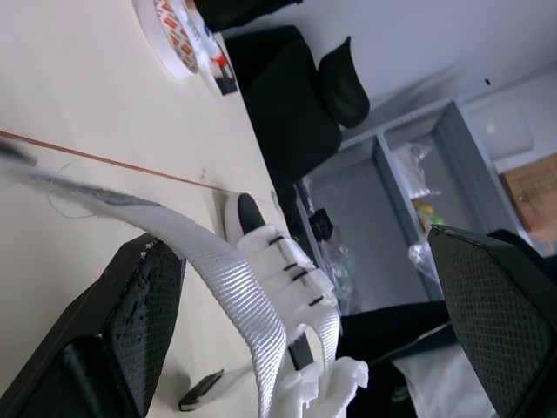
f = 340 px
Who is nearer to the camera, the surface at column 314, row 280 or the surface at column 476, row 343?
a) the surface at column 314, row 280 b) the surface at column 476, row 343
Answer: b
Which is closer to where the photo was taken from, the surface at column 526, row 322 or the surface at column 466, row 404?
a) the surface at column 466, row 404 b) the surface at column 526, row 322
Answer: b
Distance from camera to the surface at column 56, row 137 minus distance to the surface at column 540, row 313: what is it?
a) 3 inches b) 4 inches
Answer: b
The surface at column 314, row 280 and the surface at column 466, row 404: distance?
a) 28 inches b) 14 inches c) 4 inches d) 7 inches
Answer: a
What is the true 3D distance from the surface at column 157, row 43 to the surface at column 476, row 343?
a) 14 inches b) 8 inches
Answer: a
